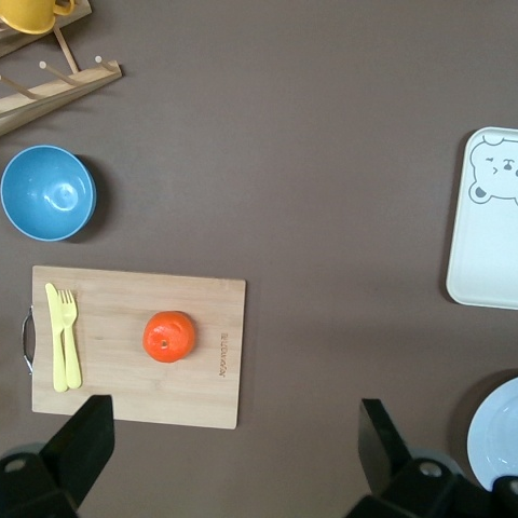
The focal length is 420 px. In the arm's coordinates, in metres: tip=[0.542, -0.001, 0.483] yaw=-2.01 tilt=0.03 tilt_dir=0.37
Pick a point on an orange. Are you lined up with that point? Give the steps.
Orange: at (169, 331)
Where the gripper would land: (264, 283)
Error right in the picture ≈ -0.134 m
Error up in the picture ≈ -0.060 m
Picture right, in the arm's axes = (cos(yaw), sin(yaw)) = (cos(-2.01), sin(-2.01)) = (-0.425, -0.905)
Picture up, in the arm's axes = (-sin(yaw), cos(yaw)) = (0.905, -0.425)
Move = error right × picture right + error up × picture up = -0.134 × (-0.425, -0.905) + (-0.060) × (0.905, -0.425) = (0.003, 0.147) m
New position = tip + move = (0.542, -0.001) + (0.003, 0.147) = (0.545, 0.146) m
Distance to move = √(0.003² + 0.147²) = 0.147 m
Lined up (within 0.02 m)? 0.147 ≥ 0.02, so no
